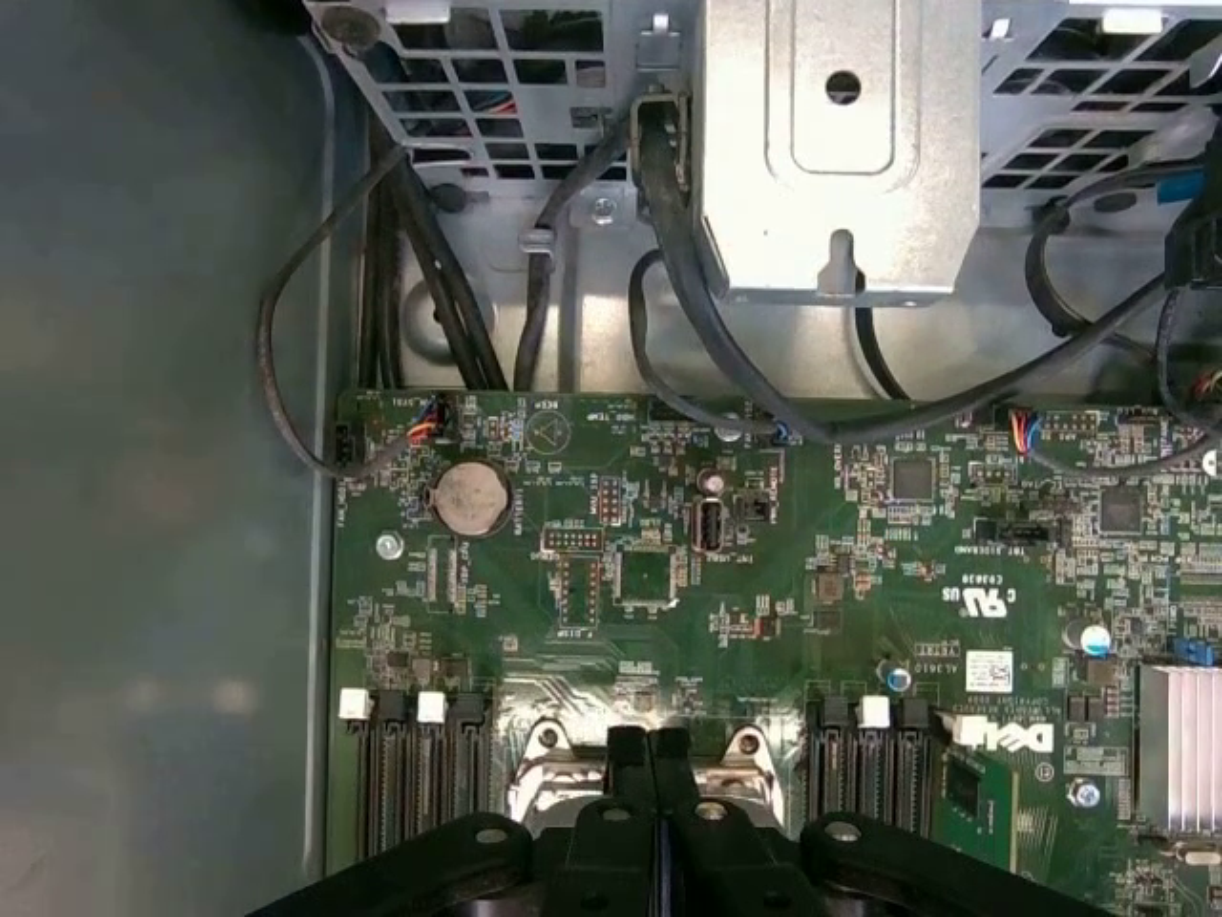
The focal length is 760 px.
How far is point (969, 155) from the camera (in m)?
0.130
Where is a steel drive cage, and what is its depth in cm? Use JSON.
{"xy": [841, 144], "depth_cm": 13.1}
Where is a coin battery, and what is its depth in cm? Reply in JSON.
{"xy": [472, 497], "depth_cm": 20.7}
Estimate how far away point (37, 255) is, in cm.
10.4
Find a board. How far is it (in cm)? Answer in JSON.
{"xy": [764, 575], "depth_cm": 21.0}
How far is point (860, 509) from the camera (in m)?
0.210
